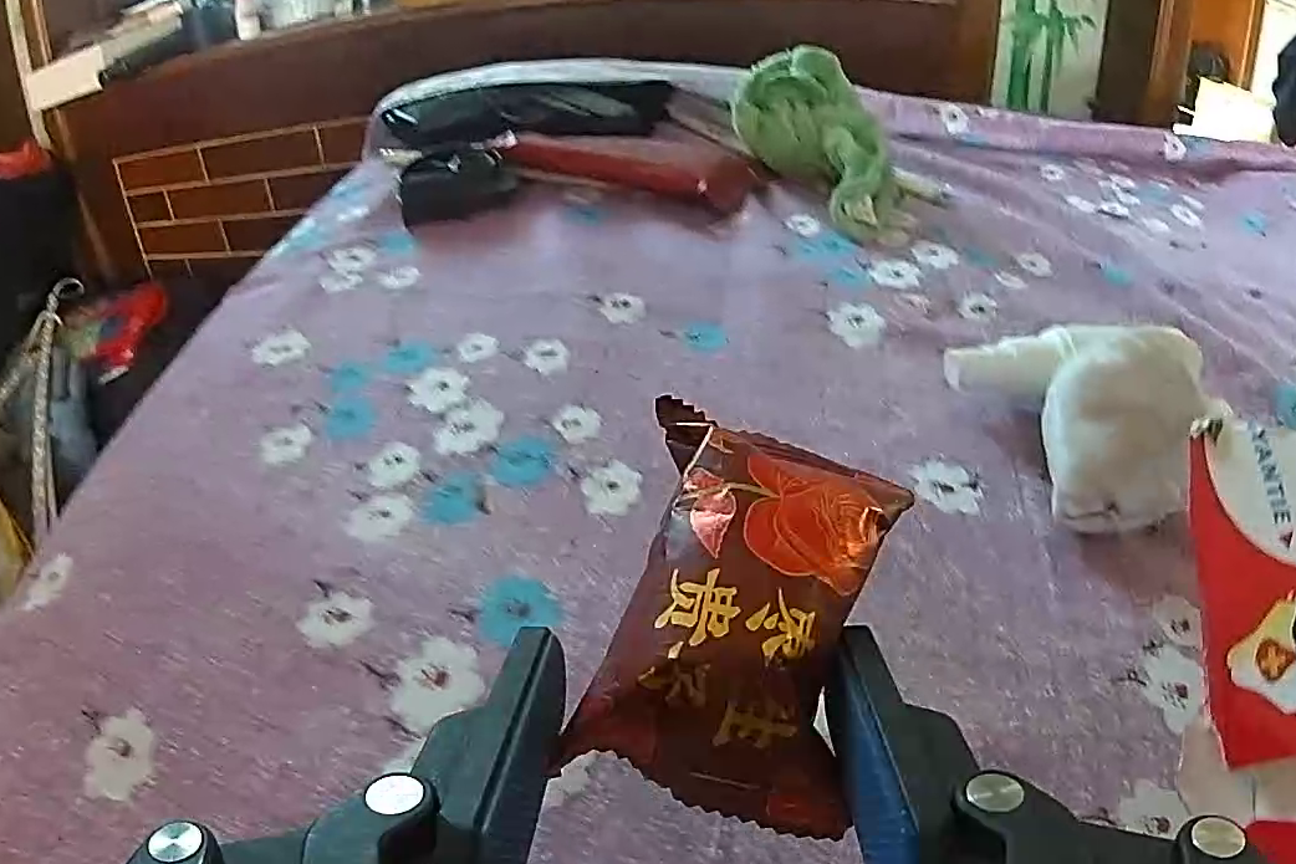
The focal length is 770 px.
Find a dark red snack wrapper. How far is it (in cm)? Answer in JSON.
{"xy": [703, 690], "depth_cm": 10.0}
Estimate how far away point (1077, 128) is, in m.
0.507
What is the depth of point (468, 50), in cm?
67.1
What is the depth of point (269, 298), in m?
0.317
